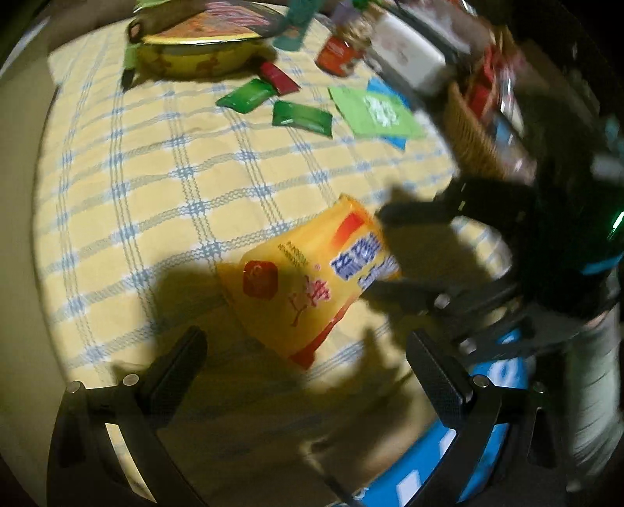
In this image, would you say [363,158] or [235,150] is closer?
[235,150]

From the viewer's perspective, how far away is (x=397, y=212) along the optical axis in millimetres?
164

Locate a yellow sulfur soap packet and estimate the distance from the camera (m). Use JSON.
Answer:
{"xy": [312, 281], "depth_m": 0.124}

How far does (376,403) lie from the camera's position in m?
0.136

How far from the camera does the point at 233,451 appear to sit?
0.100 metres

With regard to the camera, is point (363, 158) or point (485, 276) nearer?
point (363, 158)

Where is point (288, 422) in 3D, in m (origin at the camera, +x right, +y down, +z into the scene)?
(-0.011, 0.094, 0.116)

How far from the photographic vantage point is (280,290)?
121 mm

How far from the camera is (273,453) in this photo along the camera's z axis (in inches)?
4.21

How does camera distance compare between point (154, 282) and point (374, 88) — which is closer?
point (154, 282)

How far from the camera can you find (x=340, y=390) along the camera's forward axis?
0.131 m

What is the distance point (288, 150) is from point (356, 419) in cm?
19.7

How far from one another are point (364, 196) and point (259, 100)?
0.121 meters

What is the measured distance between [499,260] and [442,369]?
10.43 inches

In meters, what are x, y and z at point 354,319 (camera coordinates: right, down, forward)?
(0.031, 0.039, 0.149)

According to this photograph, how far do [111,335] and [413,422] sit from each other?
0.703 feet

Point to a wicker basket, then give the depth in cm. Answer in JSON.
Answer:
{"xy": [476, 128], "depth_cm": 19.6}

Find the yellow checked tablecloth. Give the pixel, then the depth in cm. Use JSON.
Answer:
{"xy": [156, 187], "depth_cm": 12.5}

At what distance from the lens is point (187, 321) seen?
115 millimetres

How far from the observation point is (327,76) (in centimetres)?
22.3
